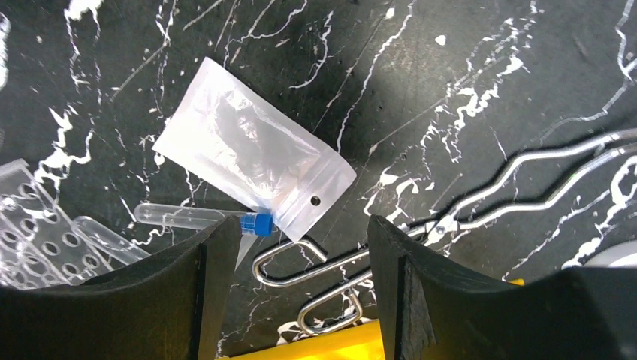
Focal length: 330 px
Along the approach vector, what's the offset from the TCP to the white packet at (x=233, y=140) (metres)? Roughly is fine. 0.05 metres
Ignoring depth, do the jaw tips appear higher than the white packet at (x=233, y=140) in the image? no
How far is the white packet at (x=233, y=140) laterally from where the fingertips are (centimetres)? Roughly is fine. left by 4 centimetres
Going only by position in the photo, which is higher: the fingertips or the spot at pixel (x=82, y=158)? the spot at pixel (x=82, y=158)
